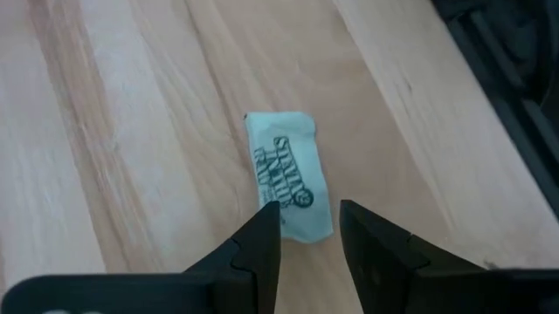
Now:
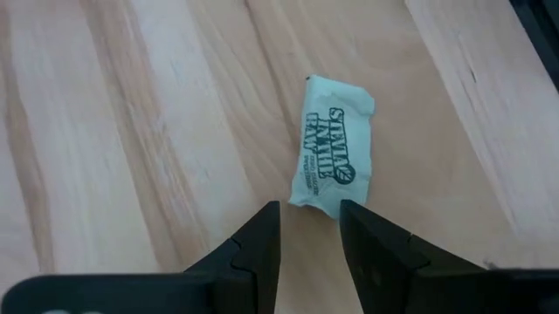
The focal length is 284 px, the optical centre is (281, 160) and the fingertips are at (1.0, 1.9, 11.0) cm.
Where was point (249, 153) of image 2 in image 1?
[198, 168]
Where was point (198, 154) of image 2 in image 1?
[150, 172]
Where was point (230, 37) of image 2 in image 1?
[179, 60]
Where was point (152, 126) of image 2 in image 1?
[104, 145]
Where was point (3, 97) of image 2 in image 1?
out of view
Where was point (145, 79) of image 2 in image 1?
[98, 101]
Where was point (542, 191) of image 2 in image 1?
[476, 192]
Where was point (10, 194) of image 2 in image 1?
out of view
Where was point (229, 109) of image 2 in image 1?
[178, 126]
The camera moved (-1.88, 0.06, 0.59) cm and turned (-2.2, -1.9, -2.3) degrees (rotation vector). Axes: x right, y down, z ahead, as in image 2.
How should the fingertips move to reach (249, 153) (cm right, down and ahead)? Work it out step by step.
Same point in image 1: (198, 168)
Lens distortion: small
Corrected for the turn = (198, 168) rotated by (2.2, 1.9, 2.3) degrees = (208, 154)
Disparity in x = 208 − 249 = -41 px
Pixels from centre = 208 − 281 = -73 px
Depth = (focal length × move right − pixels from centre × move ahead) / disparity = (284 × (-1.88) − (-73) × 0.59) / (-41) = (-533.92 − (-43.07)) / (-41) = -490.85 / (-41) = 12.0 cm
Right of the camera = (x − centre x) × depth / focal length = (249 − 281) × 12.0 / 284 = -1.4 cm
Down from the camera = (y − centre y) × depth / focal length = (153 − 160) × 12.0 / 284 = -0.3 cm
From the fingertips = (right, down, depth) − fingertips = (-1.4, -0.3, 12.0) − (1.0, 1.9, 11.0) = (-2.4, -2.2, 1.0) cm
Between the fingers? no
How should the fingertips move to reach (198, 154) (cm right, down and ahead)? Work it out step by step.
Same point in image 1: (150, 172)
Lens distortion: small
Corrected for the turn = (150, 172) rotated by (2.2, 1.9, 2.3) degrees = (161, 156)
Disparity in x = 161 − 198 = -37 px
Pixels from centre = 161 − 281 = -120 px
Depth = (focal length × move right − pixels from centre × move ahead) / disparity = (284 × (-1.88) − (-120) × 0.59) / (-37) = (-533.92 − (-70.8)) / (-37) = -463.12 / (-37) = 12.5 cm
Right of the camera = (x − centre x) × depth / focal length = (198 − 281) × 12.5 / 284 = -3.7 cm
Down from the camera = (y − centre y) × depth / focal length = (154 − 160) × 12.5 / 284 = -0.3 cm
From the fingertips = (right, down, depth) − fingertips = (-3.7, -0.3, 12.5) − (1.0, 1.9, 11.0) = (-4.7, -2.2, 1.5) cm
Between the fingers? no
